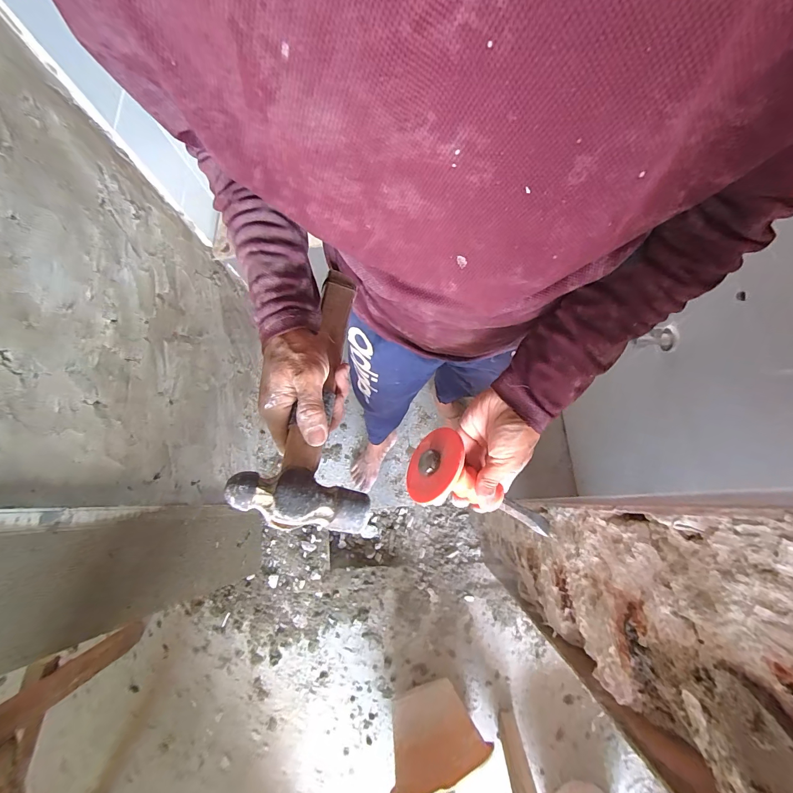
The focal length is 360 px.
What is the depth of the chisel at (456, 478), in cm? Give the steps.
Edge pixels: (405, 487), (549, 525)
Real size across the line of sight ≈ 16.2 cm
Apparent size = √((549 − 405)² + (525 − 487)²) = 149 px
Depth = focal length × real size / apparent size = 360 × 16.2 / 149 = 39.1 cm
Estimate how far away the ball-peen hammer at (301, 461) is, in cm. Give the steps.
Edge pixels: (348, 280), (236, 509)
Real size across the line of sight ≈ 25.1 cm
Apparent size = √((348 − 236)² + (509 − 280)²) = 255 px
Depth = focal length × real size / apparent size = 360 × 25.1 / 255 = 35.4 cm
